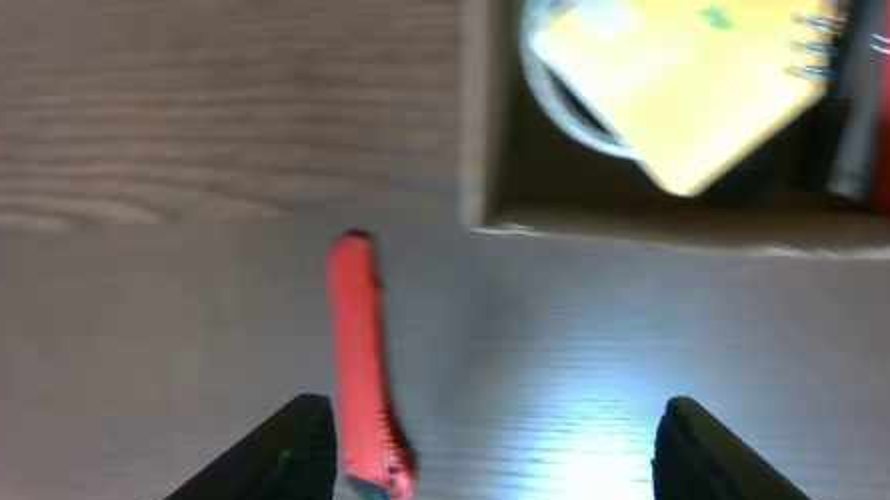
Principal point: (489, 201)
Please determine the vector pointing from the gripper's fingertips to the yellow notepad, with components in millimeters along the camera axes (x right, y up, z backward).
(60, 86, -117)
In millimeters, how far is the red cutter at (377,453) from the fingertips along x, y and z, given camera axes x right, y up, z backward? Positive values mean it lies in that axis's positive direction from the fingertips.
(-61, -103, -257)
